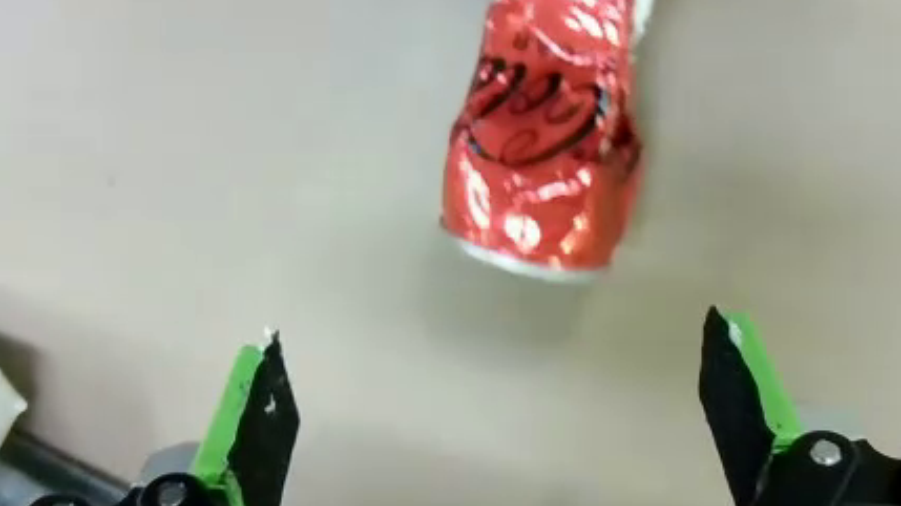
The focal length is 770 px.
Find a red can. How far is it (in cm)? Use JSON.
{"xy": [545, 143], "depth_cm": 19.5}
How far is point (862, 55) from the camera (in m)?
0.22
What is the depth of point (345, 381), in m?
0.27
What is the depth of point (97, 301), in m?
0.29
